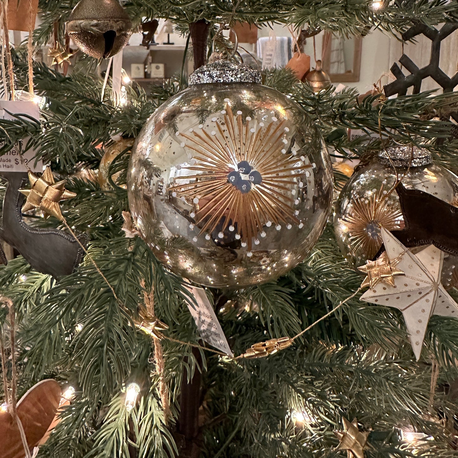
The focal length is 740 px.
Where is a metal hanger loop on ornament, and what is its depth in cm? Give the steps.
Pixel: (235, 42)
Edge pixels: (220, 26), (233, 56)
Size in pixels = sqrt((233 - 220)^2 + (56 - 26)^2) = 33 px
Real size ≈ 1.7 cm
Distance = focal length * real size / size in pixels = 740 * 1.7 / 33 = 38.1 cm
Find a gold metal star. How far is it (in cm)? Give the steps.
Pixel: (46, 194)
Edge pixels: (29, 180), (63, 217)
Size in pixels = sqrt((63 - 29)^2 + (217 - 180)^2) = 50 px
Real size ≈ 2.8 cm
Distance = focal length * real size / size in pixels = 740 * 2.8 / 50 = 41.4 cm
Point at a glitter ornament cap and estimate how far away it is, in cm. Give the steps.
Pixel: (224, 74)
Edge pixels: (189, 75), (260, 73)
Size in pixels = sqrt((260 - 189)^2 + (75 - 73)^2) = 71 px
Real size ≈ 3.5 cm
Distance = focal length * real size / size in pixels = 740 * 3.5 / 71 = 36.5 cm
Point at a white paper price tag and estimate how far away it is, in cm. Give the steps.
Pixel: (208, 321)
Edge pixels: (189, 286), (230, 356)
Size in pixels = sqrt((230 - 189)^2 + (356 - 286)^2) = 81 px
Real size ≈ 4.8 cm
Distance = focal length * real size / size in pixels = 740 * 4.8 / 81 = 43.9 cm
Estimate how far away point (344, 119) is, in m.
0.43
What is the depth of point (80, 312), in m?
0.38
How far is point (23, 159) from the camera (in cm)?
41.9
